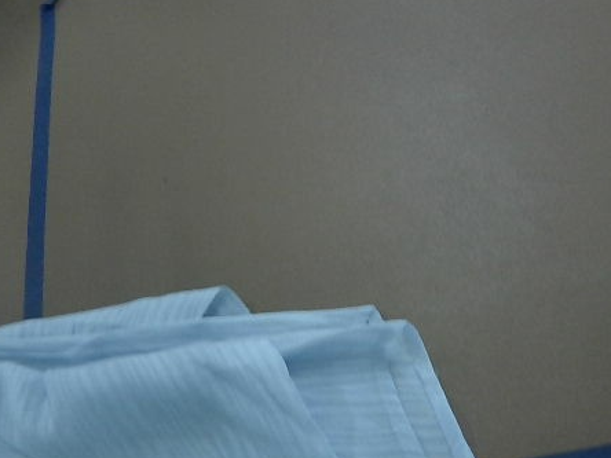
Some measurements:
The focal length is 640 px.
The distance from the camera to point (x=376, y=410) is 29 centimetres.
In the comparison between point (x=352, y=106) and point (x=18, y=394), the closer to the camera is point (x=18, y=394).
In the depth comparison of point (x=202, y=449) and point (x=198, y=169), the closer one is point (x=202, y=449).
